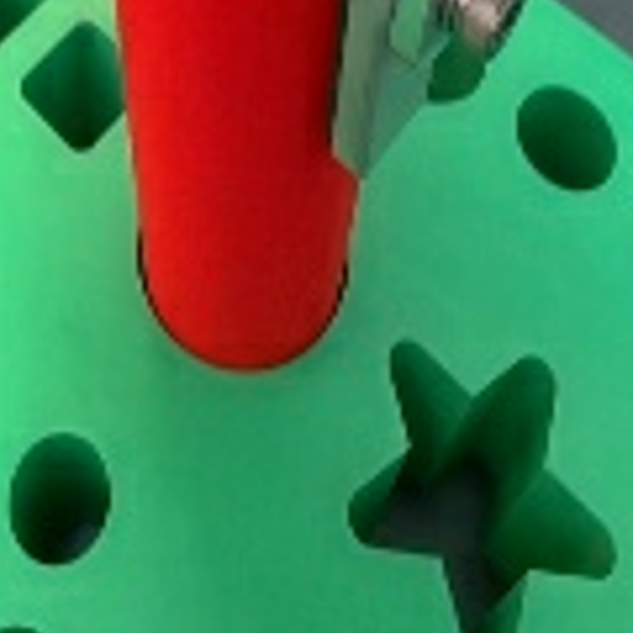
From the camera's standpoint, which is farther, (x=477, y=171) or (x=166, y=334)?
(x=477, y=171)

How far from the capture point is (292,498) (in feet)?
0.597

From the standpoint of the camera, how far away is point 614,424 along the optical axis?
19.9 centimetres

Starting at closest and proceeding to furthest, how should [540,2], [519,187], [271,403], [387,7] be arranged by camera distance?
[387,7] < [271,403] < [519,187] < [540,2]

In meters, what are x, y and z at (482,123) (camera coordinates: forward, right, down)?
(0.225, 0.044, -0.039)

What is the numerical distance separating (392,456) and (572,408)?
4.3cm

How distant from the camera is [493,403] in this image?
0.212 meters

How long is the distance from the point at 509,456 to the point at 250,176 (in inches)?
4.62

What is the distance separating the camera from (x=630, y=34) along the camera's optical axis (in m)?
0.312

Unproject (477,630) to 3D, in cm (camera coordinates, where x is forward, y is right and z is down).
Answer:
(21.3, 3.8, 5.6)

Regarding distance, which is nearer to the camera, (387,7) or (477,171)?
(387,7)

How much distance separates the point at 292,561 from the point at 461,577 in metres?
0.070

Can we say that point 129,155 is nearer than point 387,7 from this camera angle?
No

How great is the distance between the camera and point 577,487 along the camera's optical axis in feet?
0.630

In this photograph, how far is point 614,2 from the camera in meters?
0.317

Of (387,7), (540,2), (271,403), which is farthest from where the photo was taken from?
(540,2)

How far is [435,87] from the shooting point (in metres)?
0.265

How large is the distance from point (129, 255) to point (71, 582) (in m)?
0.059

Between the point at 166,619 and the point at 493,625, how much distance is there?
0.076 meters

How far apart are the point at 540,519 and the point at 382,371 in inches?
1.78

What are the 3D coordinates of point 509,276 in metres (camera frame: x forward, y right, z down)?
(0.209, 0.046, -0.008)

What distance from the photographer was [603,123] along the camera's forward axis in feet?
0.759

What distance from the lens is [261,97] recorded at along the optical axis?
0.124 meters
